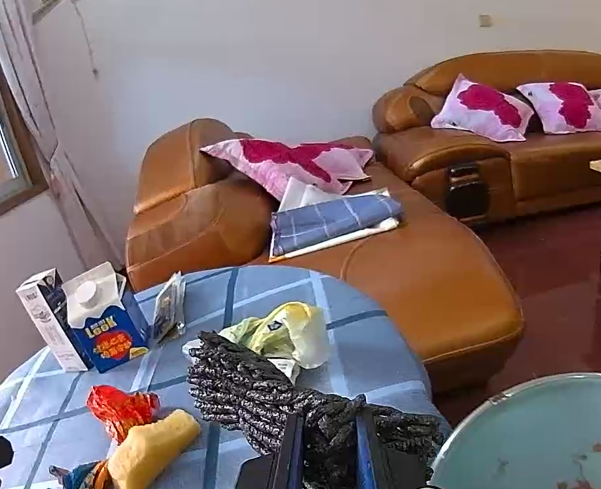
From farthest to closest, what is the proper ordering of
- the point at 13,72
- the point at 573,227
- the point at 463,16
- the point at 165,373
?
the point at 463,16, the point at 13,72, the point at 573,227, the point at 165,373

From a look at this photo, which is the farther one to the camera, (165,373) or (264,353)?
(165,373)

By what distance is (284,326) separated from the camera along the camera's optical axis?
29.5 centimetres

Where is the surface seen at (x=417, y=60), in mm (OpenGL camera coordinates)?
(732, 1236, -2427)

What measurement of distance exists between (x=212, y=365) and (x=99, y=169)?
9.079 ft

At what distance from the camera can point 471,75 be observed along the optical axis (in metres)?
2.158

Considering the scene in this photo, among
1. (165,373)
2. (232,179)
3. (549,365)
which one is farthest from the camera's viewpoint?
(232,179)

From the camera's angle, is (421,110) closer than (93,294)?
No

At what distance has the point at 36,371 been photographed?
0.477m

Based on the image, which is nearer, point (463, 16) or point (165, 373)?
point (165, 373)

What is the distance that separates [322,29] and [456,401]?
2287mm

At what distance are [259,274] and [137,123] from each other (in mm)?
2359

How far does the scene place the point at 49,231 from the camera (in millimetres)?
2143

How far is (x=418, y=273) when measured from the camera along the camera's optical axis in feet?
2.915

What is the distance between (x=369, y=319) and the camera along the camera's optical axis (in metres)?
0.355

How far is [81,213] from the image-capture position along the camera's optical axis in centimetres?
234.5

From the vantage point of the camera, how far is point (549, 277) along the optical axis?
137.5cm

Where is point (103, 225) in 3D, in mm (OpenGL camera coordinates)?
(-1361, 178, -2628)

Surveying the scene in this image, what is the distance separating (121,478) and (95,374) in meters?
0.227

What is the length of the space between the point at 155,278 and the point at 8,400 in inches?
30.75

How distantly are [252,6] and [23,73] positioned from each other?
1.478 metres

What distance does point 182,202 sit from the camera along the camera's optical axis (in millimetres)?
1284

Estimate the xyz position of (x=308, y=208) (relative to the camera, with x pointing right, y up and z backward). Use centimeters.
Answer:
(2.4, 11.7, -131.6)
